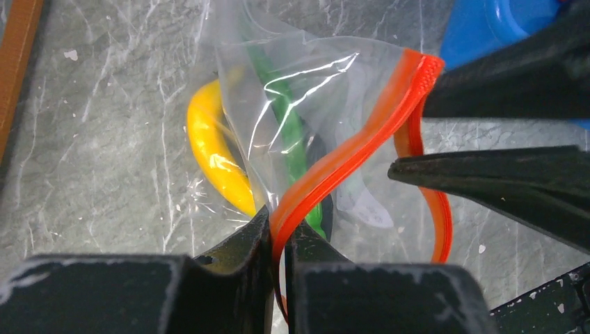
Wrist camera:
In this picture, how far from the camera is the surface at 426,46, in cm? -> 35.7cm.
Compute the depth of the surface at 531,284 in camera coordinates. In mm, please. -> 365mm.
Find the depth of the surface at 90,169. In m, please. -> 0.302m.
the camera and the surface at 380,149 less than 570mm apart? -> Yep.
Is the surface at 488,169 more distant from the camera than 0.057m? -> Yep.
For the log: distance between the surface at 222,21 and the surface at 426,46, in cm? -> 23.9cm.
